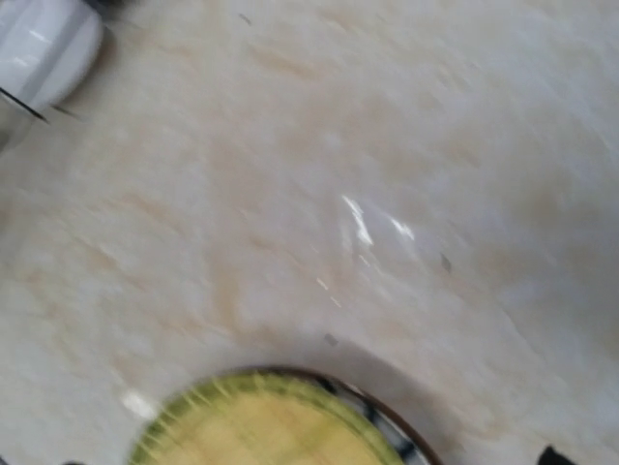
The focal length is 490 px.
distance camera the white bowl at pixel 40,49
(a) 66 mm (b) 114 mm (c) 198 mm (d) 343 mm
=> (d) 343 mm
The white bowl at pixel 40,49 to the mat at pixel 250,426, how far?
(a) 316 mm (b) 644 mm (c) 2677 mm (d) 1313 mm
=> (a) 316 mm
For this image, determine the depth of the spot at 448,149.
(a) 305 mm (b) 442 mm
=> (a) 305 mm
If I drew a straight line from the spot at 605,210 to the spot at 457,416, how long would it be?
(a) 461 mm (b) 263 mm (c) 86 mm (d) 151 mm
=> (d) 151 mm
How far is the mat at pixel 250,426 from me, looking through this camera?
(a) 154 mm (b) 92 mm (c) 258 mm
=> (c) 258 mm
